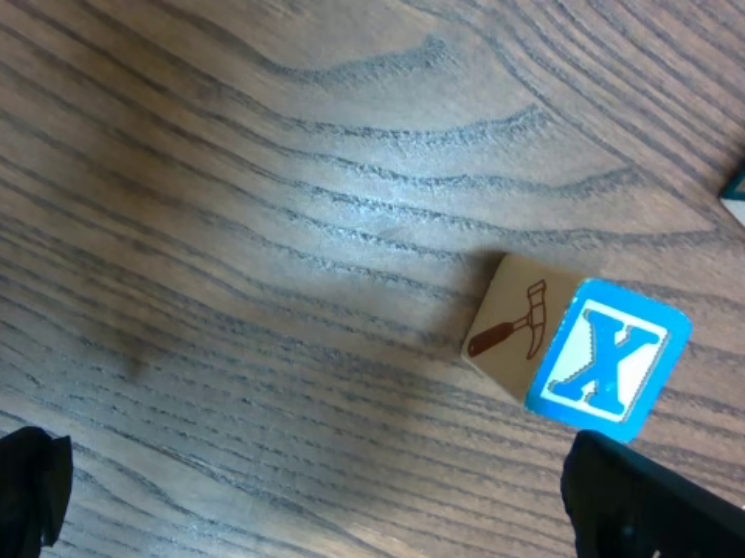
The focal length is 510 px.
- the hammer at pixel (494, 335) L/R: Right.
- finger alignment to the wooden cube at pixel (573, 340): 6cm right; 1cm up.
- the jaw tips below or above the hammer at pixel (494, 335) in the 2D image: Below.
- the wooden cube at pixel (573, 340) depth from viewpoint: 10cm.
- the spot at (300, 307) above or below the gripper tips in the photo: Above.
